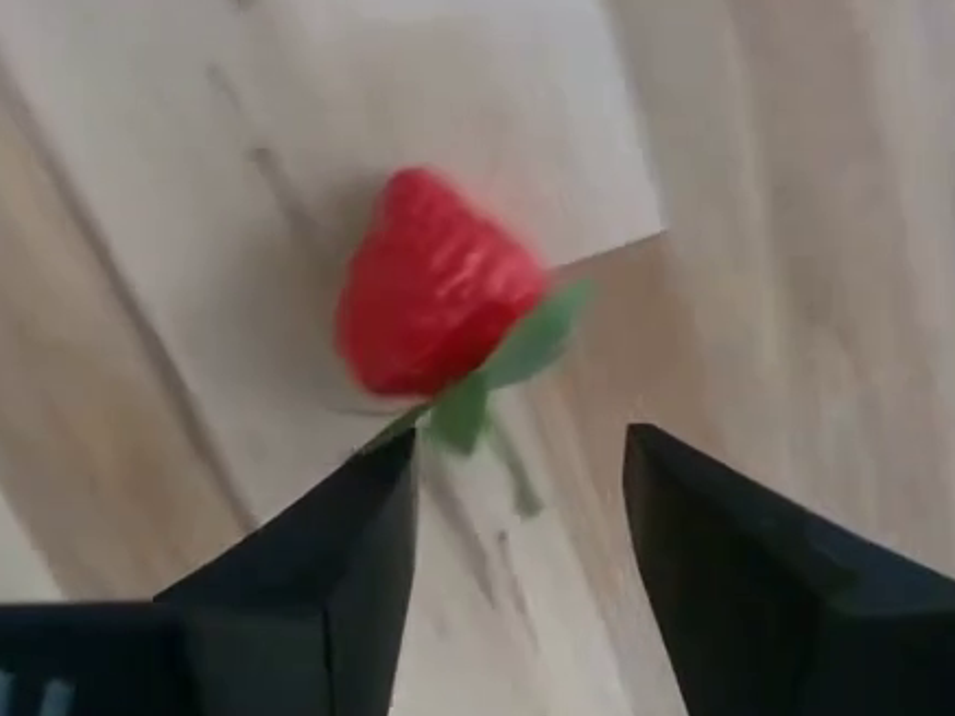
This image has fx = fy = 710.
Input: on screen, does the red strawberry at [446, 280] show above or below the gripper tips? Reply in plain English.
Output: In the image, the red strawberry at [446, 280] is above the gripper tips.
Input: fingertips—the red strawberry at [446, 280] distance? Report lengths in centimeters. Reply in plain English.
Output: It's 3.0 cm.
